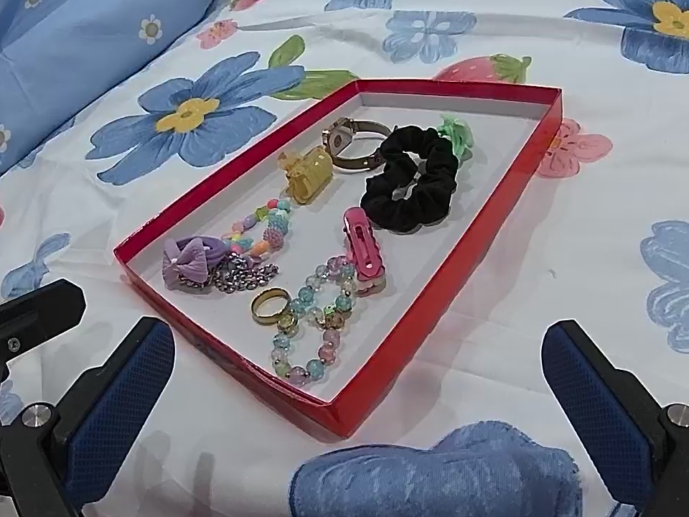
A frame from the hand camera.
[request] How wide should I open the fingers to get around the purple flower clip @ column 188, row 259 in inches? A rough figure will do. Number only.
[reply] 1
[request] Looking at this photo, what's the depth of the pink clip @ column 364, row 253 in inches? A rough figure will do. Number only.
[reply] 10
